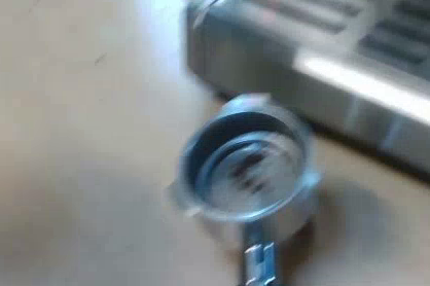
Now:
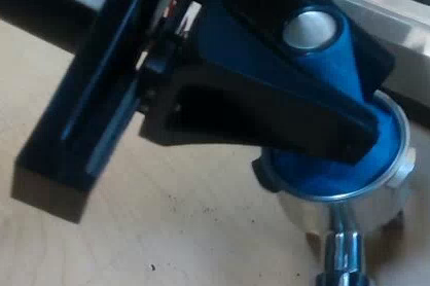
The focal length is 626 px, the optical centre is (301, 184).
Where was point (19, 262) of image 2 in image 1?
out of view
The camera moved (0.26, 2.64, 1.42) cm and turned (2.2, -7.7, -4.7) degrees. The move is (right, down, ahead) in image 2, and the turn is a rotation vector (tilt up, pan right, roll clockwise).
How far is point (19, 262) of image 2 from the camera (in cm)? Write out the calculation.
Same point in image 1: out of view, so can't triangulate
Estimated depth ≈ 32.7 cm
